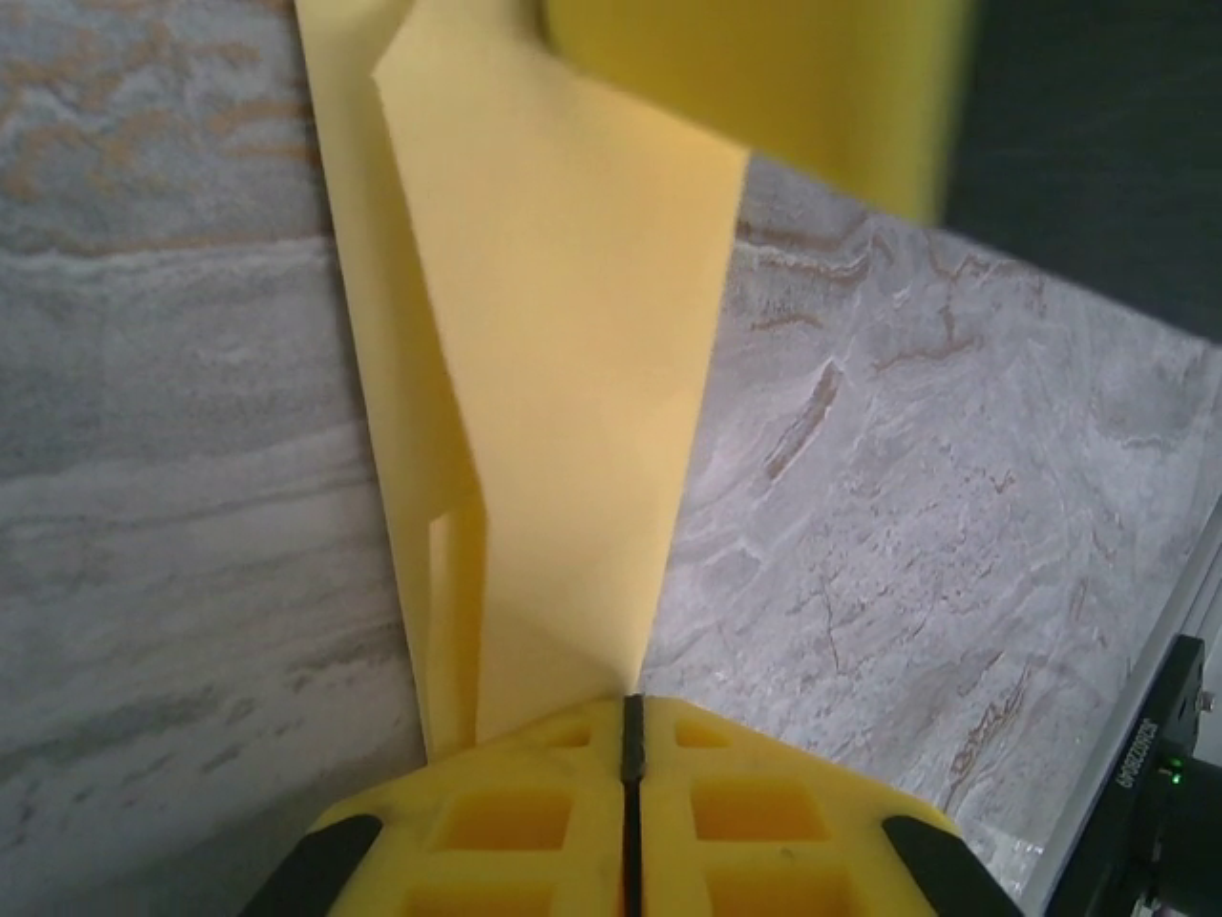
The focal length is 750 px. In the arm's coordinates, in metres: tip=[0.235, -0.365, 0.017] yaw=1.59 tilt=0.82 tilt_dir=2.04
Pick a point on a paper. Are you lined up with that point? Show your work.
Paper: pixel (569, 209)
Going straight down, the gripper lands at: (605, 729)
Offset right in the picture ≈ -0.011 m
Offset up in the picture ≈ 0.062 m
Picture right, in the arm's axes = (cos(yaw), sin(yaw)) = (cos(1.59), sin(1.59)) = (-0.019, 1.000)
Picture up, in the arm's axes = (-sin(yaw), cos(yaw)) = (-1.000, -0.019)
Move = offset right * picture right + offset up * picture up = -0.011 * (-0.019, 1.000) + 0.062 * (-1.000, -0.019) = (-0.062, -0.012) m
Goal = tip + move = (0.235, -0.365) + (-0.062, -0.012) = (0.173, -0.377) m
Distance to move = sqrt((-0.062)^2 + (-0.012)^2) = 0.063 m
Lined up (within 0.02 m)? 0.063 >= 0.02, so no
